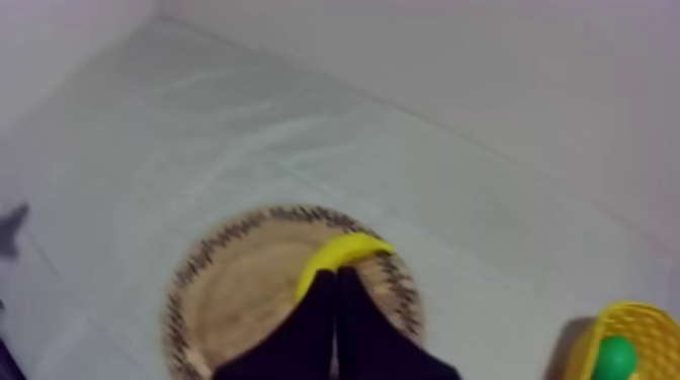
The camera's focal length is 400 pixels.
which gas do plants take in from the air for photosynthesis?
carbon dioxide

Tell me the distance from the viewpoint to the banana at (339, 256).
44.3 cm

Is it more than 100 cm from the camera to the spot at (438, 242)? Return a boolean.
false

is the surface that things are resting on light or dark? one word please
light

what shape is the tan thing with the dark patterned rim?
it's round, like a disc.

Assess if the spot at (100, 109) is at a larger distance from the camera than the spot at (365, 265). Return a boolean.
true

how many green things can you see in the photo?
there is one green thing.

